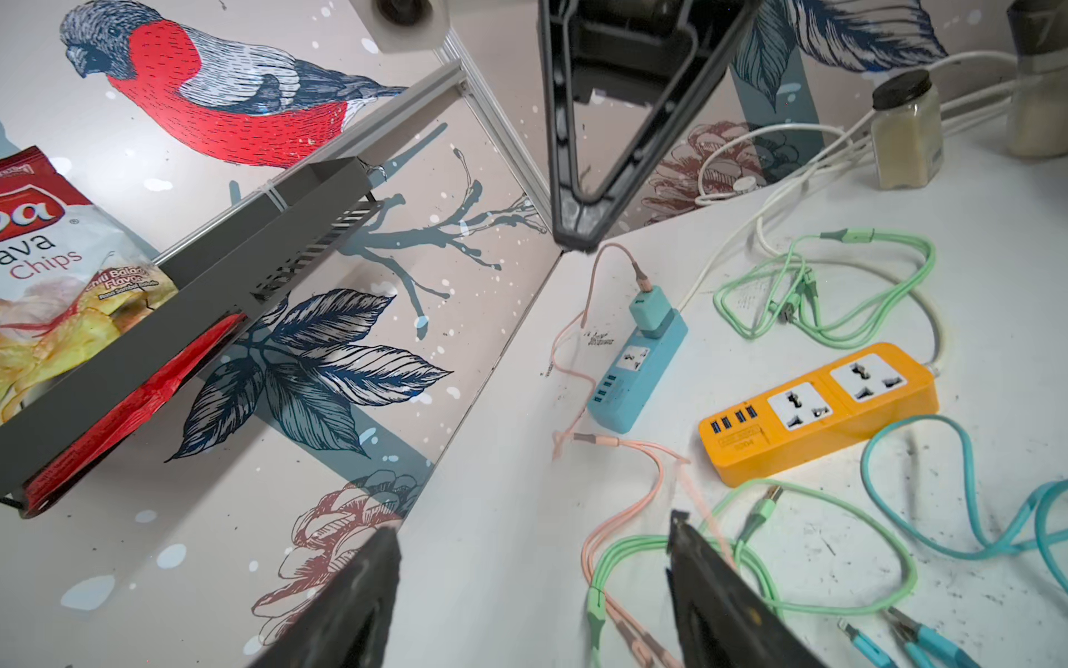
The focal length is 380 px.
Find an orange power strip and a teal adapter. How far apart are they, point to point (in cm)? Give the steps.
Orange power strip: at (829, 409), depth ≈ 28.5 cm
Teal adapter: at (624, 388), depth ≈ 42.4 cm
Gap across the image ≈ 12.1 cm
Depth gap = 42.4 - 28.5 = 13.9 cm
Total distance = √(gap across the image² + depth gap²) = √(12.1² + 13.9²) = 18.4 cm
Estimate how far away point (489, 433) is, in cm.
57.4
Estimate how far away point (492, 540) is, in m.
0.429
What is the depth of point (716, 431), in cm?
32.8
